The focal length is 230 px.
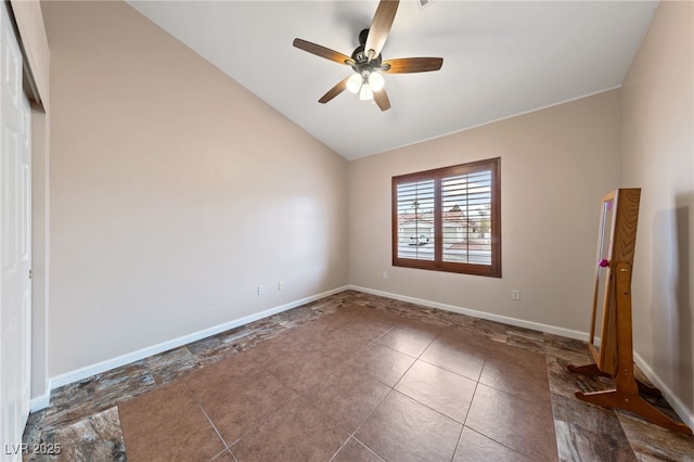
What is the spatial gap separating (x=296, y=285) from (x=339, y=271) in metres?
1.07

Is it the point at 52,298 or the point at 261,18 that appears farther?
the point at 261,18

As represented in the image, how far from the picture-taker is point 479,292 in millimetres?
3219

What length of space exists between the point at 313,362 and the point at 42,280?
2.20 m

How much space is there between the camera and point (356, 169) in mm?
4637

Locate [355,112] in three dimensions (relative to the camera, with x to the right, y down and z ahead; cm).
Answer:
(12, -170, 328)

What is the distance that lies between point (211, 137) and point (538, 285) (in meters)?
4.38

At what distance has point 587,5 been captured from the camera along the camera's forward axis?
1727 millimetres

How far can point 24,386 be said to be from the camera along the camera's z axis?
1479 mm

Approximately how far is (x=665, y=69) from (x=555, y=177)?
1141 millimetres

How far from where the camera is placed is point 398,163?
4027mm

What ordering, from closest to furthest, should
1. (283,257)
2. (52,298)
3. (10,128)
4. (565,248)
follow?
(10,128) < (52,298) < (565,248) < (283,257)

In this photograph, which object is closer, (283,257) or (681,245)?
(681,245)

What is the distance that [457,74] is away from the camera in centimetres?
244

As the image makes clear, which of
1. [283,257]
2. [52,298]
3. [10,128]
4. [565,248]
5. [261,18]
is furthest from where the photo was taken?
[283,257]

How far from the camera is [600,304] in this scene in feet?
7.71

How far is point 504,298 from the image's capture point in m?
3.03

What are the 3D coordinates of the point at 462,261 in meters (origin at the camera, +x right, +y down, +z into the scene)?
(1.70, 0.45, 3.38)

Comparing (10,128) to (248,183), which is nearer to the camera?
(10,128)

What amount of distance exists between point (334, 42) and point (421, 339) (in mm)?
3282

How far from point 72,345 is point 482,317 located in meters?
4.41

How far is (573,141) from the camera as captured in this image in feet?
8.51

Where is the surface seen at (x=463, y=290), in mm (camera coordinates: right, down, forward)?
(1704, 864, 3357)
